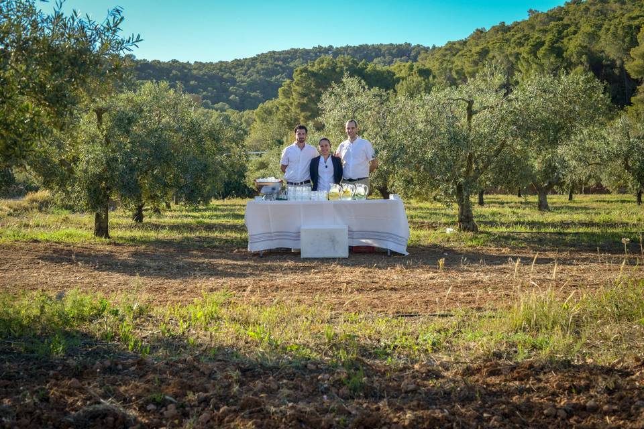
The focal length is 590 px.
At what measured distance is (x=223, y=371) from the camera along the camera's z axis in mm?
4312

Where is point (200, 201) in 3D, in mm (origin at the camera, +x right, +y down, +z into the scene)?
(-2957, -318, 14438)

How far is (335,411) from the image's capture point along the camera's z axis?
147 inches

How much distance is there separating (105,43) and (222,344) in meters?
3.28

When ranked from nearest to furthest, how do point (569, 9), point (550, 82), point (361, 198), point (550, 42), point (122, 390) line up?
1. point (122, 390)
2. point (361, 198)
3. point (550, 82)
4. point (550, 42)
5. point (569, 9)

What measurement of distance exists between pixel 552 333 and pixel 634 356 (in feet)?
2.31

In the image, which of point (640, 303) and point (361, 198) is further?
point (361, 198)

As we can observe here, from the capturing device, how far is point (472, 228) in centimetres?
1483

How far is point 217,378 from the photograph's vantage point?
419 cm

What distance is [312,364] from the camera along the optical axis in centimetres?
448

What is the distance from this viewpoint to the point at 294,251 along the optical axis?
11344 millimetres

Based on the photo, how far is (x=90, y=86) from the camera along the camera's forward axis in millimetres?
6129

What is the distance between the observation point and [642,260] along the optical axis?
34.1 feet

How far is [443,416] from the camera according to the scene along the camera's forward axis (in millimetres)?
3635

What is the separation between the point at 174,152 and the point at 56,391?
11420 millimetres

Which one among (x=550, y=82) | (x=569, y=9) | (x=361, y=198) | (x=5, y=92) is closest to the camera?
(x=5, y=92)

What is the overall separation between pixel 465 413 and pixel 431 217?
17890mm

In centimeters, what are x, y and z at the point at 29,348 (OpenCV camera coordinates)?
(-235, 107, 477)

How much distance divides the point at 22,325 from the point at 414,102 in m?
12.0

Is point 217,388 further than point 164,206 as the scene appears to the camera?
No

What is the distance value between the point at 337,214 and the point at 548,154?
6.80 meters

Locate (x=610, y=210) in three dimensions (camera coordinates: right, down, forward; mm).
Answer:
(12062, -182, 24828)

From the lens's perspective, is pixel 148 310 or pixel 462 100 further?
pixel 462 100
